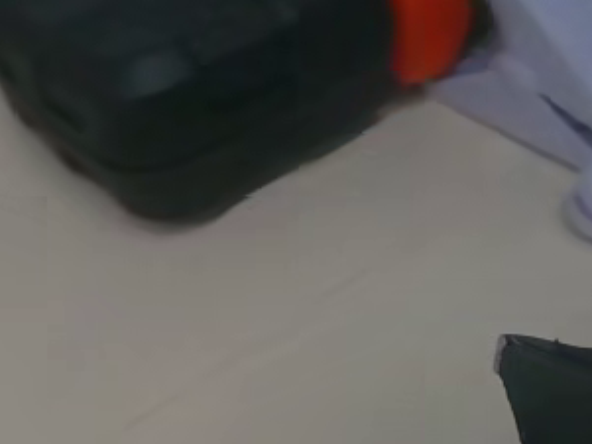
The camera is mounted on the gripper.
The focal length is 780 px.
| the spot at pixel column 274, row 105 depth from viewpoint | 27.3 cm |
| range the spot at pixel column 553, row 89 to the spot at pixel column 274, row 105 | 9.6 cm |
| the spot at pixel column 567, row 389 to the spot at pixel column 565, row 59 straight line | 20.5 cm |
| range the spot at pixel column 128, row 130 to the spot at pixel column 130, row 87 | 1.4 cm |
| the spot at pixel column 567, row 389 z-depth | 9.1 cm |
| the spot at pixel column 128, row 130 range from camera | 25.4 cm |
